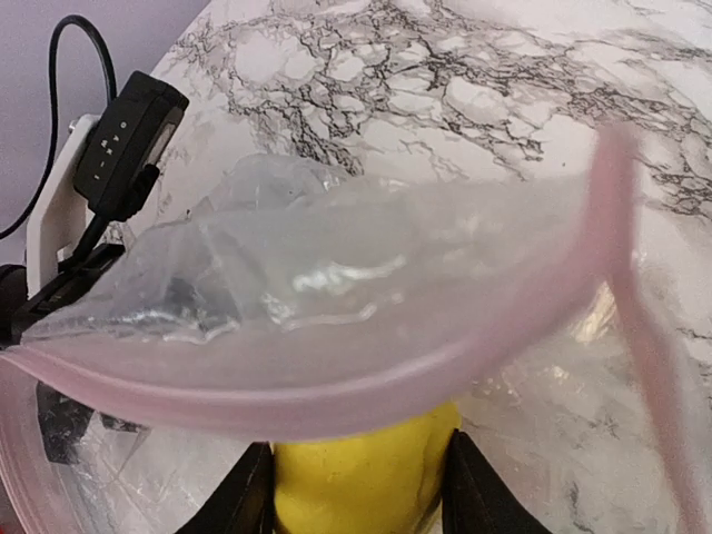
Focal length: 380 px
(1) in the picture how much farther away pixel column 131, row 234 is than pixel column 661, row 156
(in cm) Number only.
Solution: 15.6
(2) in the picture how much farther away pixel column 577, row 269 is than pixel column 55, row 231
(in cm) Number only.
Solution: 2.0
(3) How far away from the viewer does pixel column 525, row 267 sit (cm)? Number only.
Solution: 14.5
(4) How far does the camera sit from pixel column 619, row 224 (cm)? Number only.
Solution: 13.1
